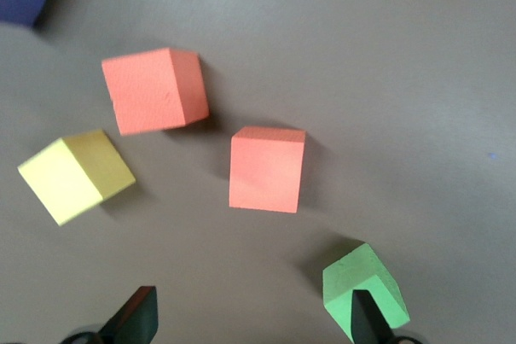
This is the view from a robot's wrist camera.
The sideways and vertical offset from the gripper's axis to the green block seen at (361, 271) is 9.2 centimetres to the right and 3.6 centimetres down.
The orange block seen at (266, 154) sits 13.7 centimetres from the gripper's fingertips.
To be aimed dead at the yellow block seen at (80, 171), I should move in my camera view up.
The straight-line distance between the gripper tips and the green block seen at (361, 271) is 17.8 centimetres.
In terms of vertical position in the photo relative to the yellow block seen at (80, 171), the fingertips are further down.
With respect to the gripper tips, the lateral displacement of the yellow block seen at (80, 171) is 16.6 centimetres to the left.
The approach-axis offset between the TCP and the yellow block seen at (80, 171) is 13.8 centimetres.
